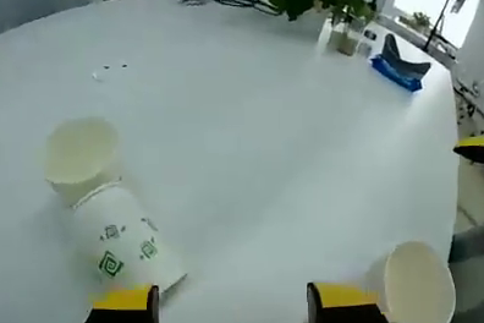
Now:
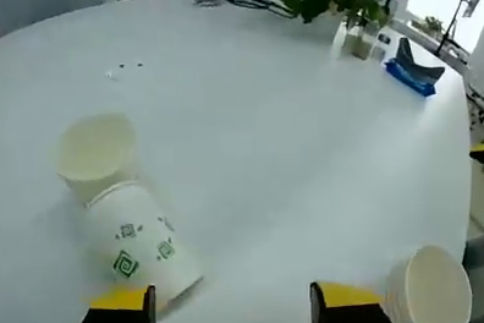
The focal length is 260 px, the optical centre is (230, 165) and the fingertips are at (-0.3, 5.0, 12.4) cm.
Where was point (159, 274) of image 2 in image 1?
[143, 273]
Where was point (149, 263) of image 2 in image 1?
[133, 262]
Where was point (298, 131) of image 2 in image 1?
[282, 129]
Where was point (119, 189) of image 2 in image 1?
[103, 190]
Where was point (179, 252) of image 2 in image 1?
[161, 251]
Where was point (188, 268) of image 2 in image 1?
[172, 267]
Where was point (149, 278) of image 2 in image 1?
[134, 277]
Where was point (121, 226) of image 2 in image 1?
[105, 228]
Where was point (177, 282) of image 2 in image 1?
[161, 279]
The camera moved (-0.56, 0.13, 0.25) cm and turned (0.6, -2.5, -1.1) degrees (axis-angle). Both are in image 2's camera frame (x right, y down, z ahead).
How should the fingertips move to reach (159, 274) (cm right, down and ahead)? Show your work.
Match in image 1: (143, 273)
Lens distortion: too large to triangulate
Depth ≈ 14.7 cm
Right of the camera ≈ -4.4 cm
Down from the camera ≈ 6.8 cm
Offset = (right, down, depth) - fingertips = (-4.4, 6.8, 14.7) - (-0.3, 5.0, 12.4) = (-4.1, 1.8, 2.3) cm
If I closed now, would that point be between the fingertips? no
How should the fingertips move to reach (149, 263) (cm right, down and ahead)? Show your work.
Match in image 1: (133, 262)
Lens distortion: too large to triangulate
Depth ≈ 14.8 cm
Right of the camera ≈ -5.1 cm
Down from the camera ≈ 6.1 cm
Offset = (right, down, depth) - fingertips = (-5.1, 6.1, 14.8) - (-0.3, 5.0, 12.4) = (-4.8, 1.1, 2.4) cm
If I closed now, would that point be between the fingertips? no
